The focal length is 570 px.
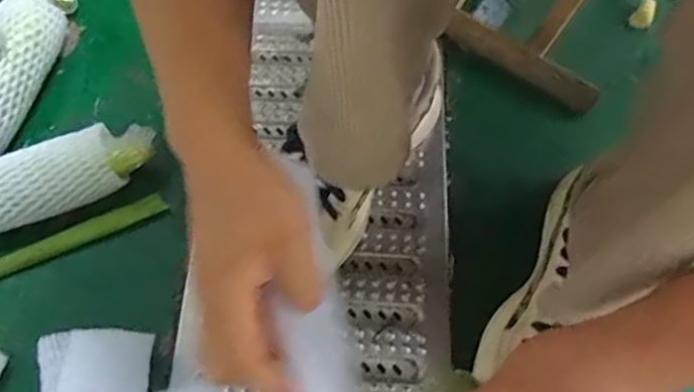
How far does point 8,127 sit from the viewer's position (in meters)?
0.571

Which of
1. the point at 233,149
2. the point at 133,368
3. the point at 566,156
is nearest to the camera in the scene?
the point at 233,149

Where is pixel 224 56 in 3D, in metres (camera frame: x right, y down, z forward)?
(-0.072, -0.081, 0.333)

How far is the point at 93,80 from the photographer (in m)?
0.613

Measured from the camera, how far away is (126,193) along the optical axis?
1.815ft

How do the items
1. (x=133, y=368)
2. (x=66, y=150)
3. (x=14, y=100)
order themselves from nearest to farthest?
(x=133, y=368), (x=66, y=150), (x=14, y=100)

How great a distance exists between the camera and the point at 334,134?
0.341 metres

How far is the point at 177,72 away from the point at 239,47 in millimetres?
41

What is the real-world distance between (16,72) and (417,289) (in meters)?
0.463

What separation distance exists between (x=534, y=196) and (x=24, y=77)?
0.561 meters

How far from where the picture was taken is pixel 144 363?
45.6 cm

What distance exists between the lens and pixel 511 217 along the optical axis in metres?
0.651

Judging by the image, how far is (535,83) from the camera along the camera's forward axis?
0.646 metres

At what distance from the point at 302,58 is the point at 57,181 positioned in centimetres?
29.2

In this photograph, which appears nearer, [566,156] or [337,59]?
[337,59]

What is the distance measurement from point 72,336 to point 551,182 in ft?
1.653

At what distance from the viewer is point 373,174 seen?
388 millimetres

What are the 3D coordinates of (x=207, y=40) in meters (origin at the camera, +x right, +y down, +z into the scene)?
(-0.080, -0.088, 0.324)

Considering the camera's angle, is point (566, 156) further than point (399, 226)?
Yes

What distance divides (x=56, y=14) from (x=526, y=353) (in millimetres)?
591

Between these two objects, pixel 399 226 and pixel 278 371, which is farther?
pixel 399 226

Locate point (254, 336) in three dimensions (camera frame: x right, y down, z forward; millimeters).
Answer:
(-50, 76, 304)

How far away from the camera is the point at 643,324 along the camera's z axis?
29.4 cm
